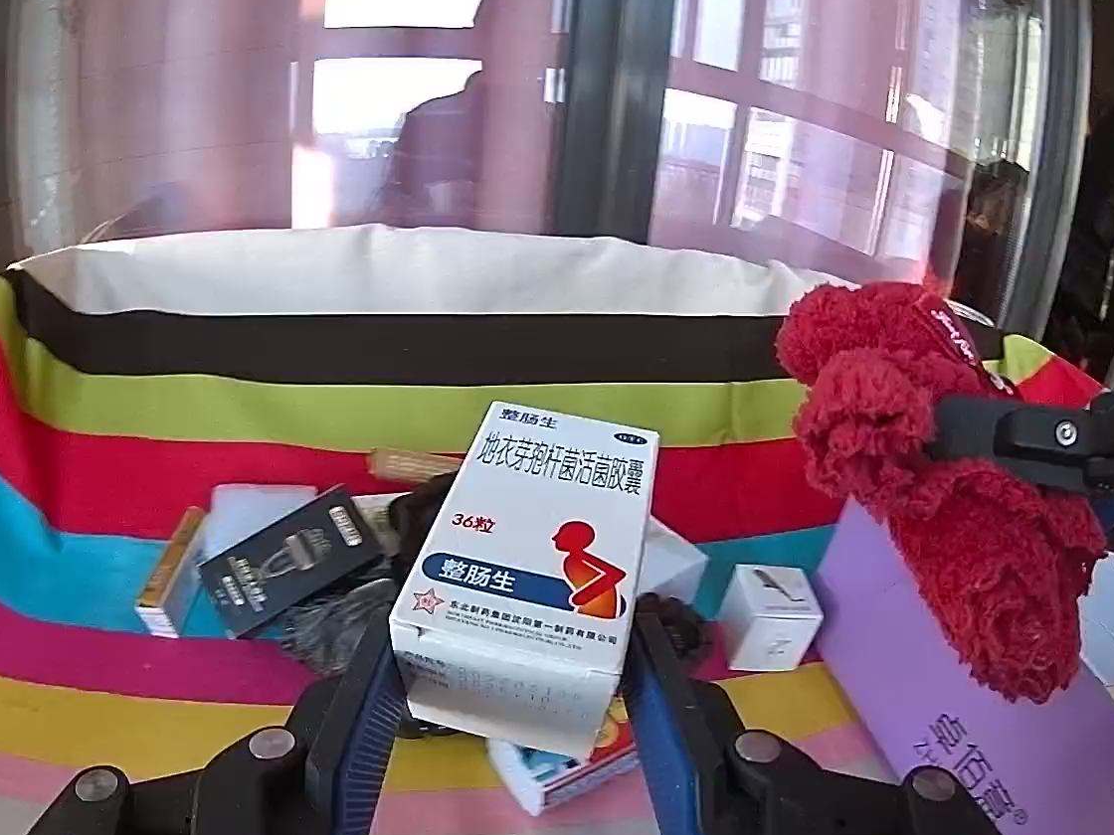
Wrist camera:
To move the black box at (293, 570) off the picture by the shortest route, should it be slid left or right?
A. right
B. left
B. left
Would tapping the black box at (293, 570) from the left move it closer to the middle of the image?
A. no
B. yes
B. yes
Someone sharing the camera's viewpoint is told to glance toward the orange-edged box at (169, 589). With 12 o'clock straight ahead, should they glance nearer 9 o'clock or 3 o'clock?
A. 9 o'clock
B. 3 o'clock
A. 9 o'clock
Suppose two grippers wait at opposite side edges of the image. Which one, right or left, has the longer reach to the small white cube box at (771, 614)?
A. right
B. left
B. left
Which way should the orange-edged box at (169, 589) slide to get farther from the centre of the photo, left or right?
A. left
B. right
A. left
